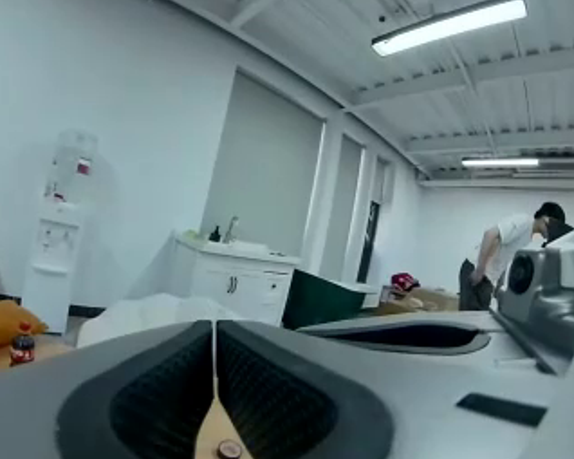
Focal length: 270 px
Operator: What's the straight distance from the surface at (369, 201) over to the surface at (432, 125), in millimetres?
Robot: 1432 millimetres
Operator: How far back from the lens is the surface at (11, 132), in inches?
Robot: 42.8 inches
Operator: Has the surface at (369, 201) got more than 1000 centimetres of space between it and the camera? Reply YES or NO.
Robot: NO
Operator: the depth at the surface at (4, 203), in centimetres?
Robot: 113.5 centimetres
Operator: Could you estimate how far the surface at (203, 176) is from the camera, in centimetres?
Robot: 216.4 centimetres
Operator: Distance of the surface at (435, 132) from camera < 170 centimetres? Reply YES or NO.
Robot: NO
